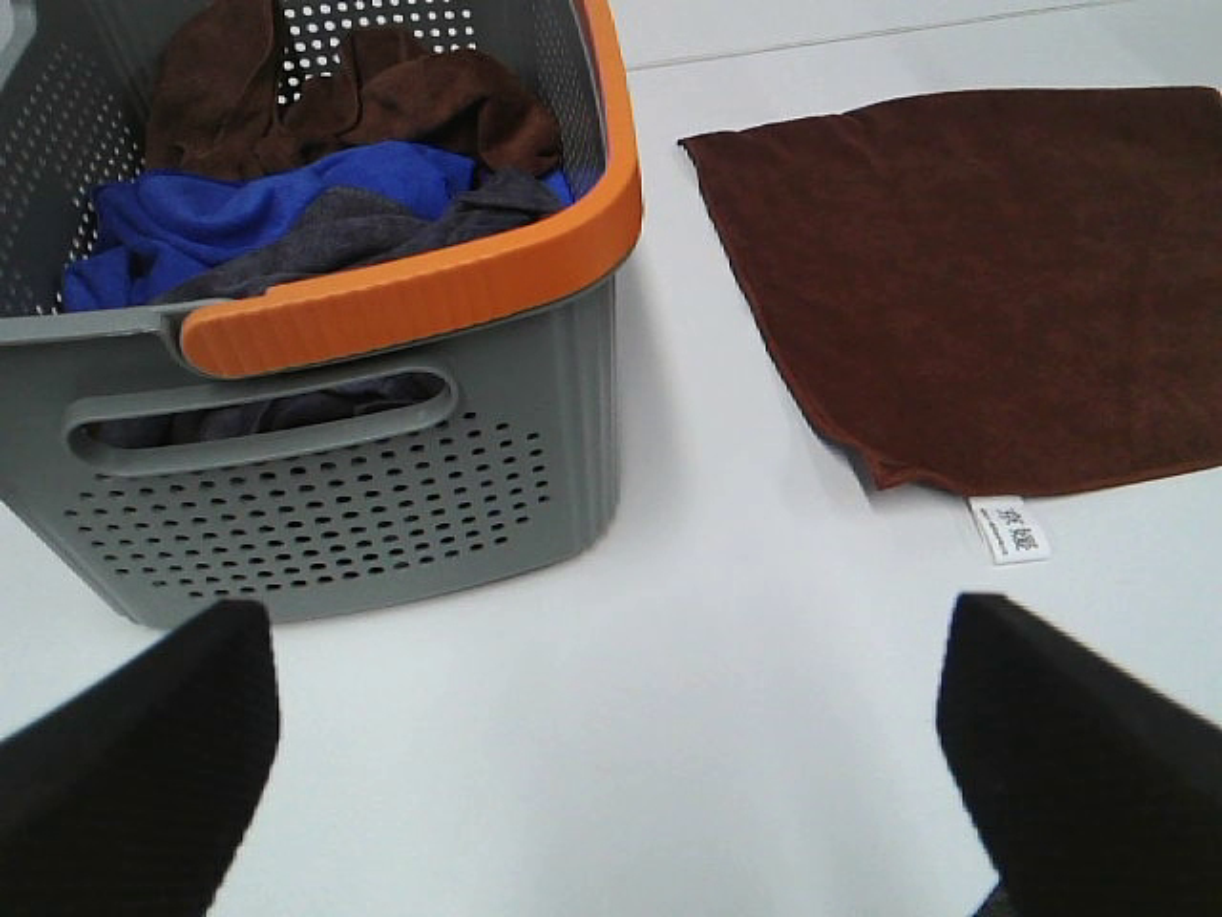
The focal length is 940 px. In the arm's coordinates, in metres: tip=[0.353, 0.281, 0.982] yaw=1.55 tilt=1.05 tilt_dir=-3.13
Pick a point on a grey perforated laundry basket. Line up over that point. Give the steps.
Grey perforated laundry basket: at (344, 476)
Where the gripper would land: below the image
Error right in the image: about -0.096 m
Error up in the image: about 0.141 m
Image right, in the arm's axes = (cos(yaw), sin(yaw)) = (cos(1.55), sin(1.55)) = (0.021, 1.000)
Image up, in the arm's axes = (-sin(yaw), cos(yaw)) = (-1.000, 0.021)
Move = error right * image right + error up * image up = -0.096 * (0.021, 1.000) + 0.141 * (-1.000, 0.021) = (-0.143, -0.093) m
Goal = tip + move = (0.353, 0.281) + (-0.143, -0.093) = (0.210, 0.188) m
Length of the move = sqrt((-0.143)^2 + (-0.093)^2) = 0.171 m
Lined up to begin with (within 0.02 m)? 0.171 >= 0.02, so no
